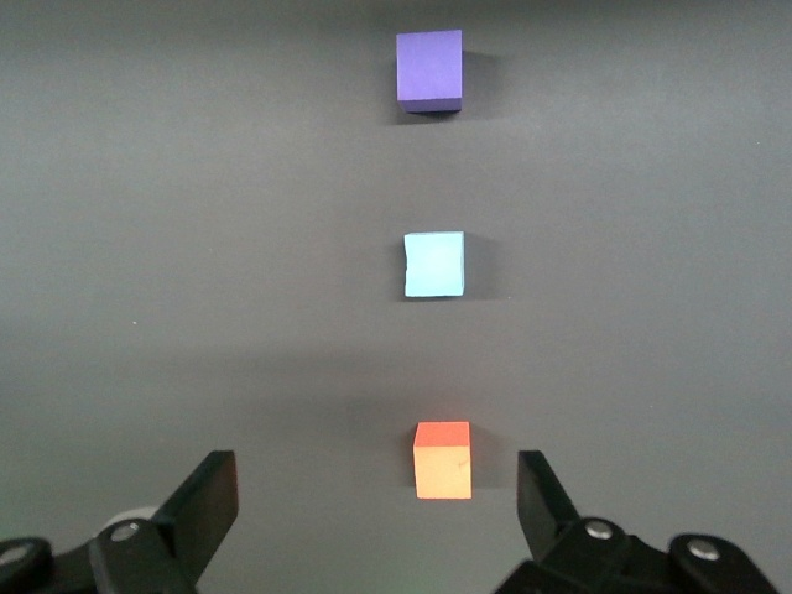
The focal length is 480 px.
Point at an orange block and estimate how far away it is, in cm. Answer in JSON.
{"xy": [441, 448], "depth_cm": 51.8}
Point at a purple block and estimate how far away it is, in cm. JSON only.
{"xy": [427, 56], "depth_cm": 45.1}
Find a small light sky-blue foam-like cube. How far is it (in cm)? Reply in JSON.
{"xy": [436, 254], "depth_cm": 48.8}
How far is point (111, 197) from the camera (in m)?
0.57
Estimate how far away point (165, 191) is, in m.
0.56
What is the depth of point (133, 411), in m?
0.62
